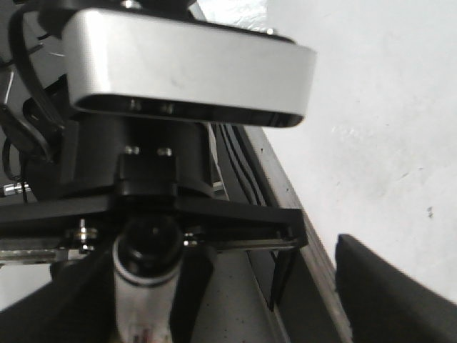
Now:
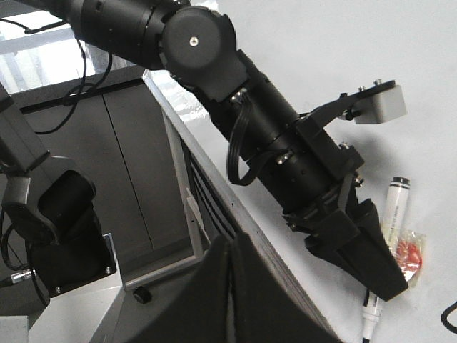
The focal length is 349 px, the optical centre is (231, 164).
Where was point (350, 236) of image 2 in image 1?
moved
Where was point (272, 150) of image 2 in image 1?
moved
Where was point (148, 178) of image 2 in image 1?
hidden
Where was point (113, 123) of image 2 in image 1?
hidden
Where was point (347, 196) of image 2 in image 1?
moved
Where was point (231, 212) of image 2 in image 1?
[262, 162]
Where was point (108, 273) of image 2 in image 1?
hidden
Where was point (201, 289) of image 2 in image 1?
on the gripper
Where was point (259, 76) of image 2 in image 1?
moved
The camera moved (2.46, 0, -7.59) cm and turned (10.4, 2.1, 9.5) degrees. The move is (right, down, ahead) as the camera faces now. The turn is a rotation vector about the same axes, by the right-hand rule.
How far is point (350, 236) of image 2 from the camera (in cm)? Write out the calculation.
Same point in image 1: it moved, so can't triangulate
Depth: about 24.6 cm
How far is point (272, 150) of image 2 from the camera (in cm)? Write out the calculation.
Same point in image 1: it moved, so can't triangulate
Depth: about 26.0 cm
